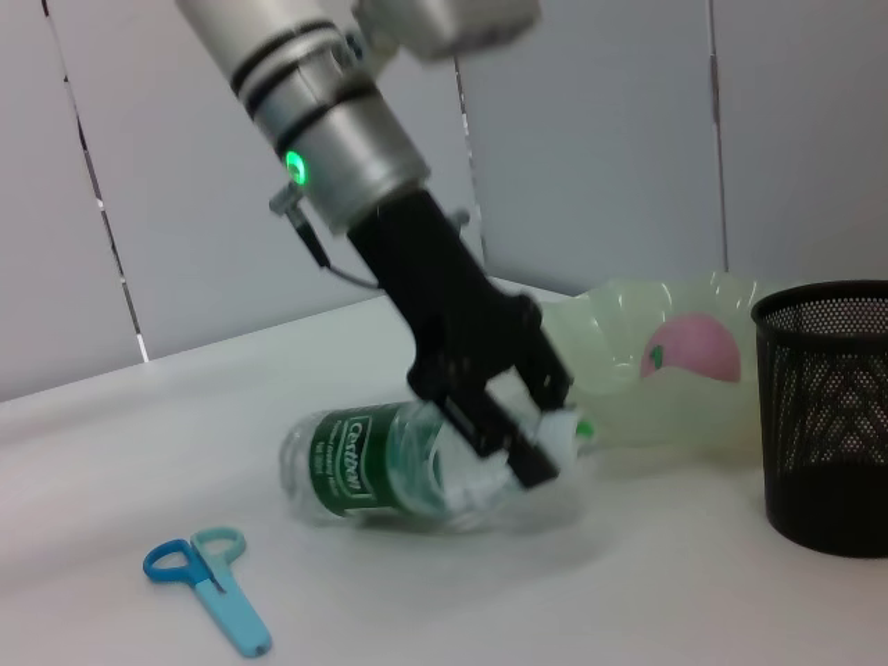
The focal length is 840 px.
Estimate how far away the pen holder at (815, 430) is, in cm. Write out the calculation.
Physical size: about 12.4 cm
Edge pixels: (820, 285), (820, 550)
Apparent size = 550 - 285 = 265 px
Depth = focal length * physical size / apparent size = 840 * 12.4 / 265 = 39.3 cm
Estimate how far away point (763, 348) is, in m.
0.379
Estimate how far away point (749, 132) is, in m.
0.598
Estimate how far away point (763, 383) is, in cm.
38.8
